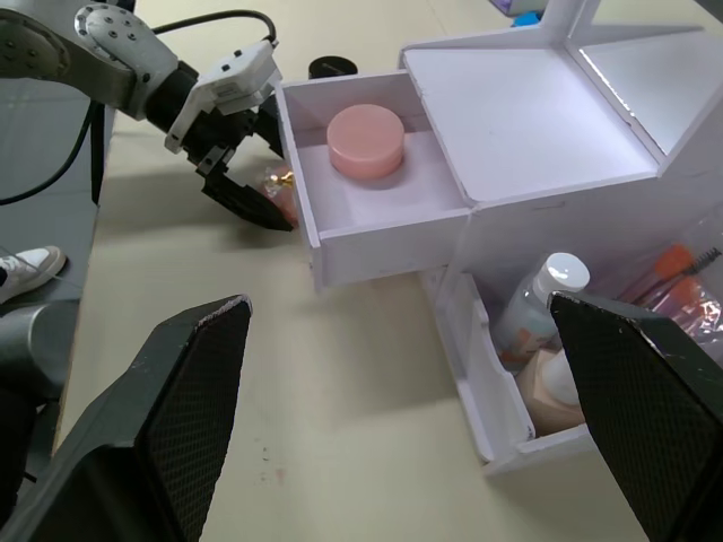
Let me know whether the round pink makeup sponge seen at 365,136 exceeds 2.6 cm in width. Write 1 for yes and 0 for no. 1
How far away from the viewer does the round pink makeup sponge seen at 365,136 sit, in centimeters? 29.7 cm.
